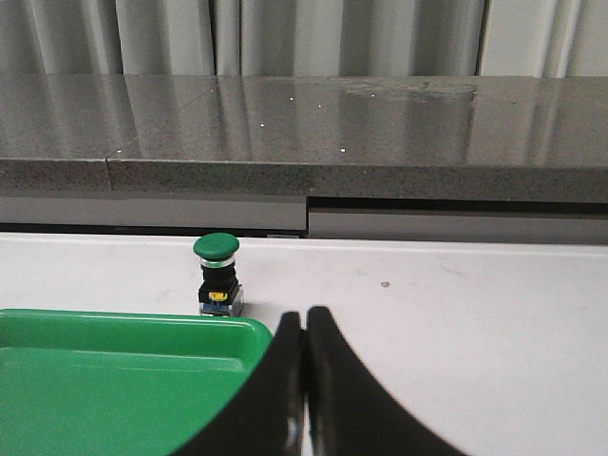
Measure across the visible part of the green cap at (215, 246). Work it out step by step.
True size ≈ 3.7 cm
Edge pixels: (194, 246), (238, 246)
Size in the image = 238 − 194 = 44 px
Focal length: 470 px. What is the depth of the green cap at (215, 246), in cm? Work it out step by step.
Distance from the camera = focal length × true size ÷ size in the image = 470 × 3.7 ÷ 44 = 39.5 cm
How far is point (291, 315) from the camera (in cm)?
10.9
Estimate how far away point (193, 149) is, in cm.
55.8
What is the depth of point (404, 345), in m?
0.392
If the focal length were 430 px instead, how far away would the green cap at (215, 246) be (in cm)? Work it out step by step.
Distance from the camera = focal length × true size ÷ size in the image = 430 × 3.7 ÷ 44 = 36.2 cm
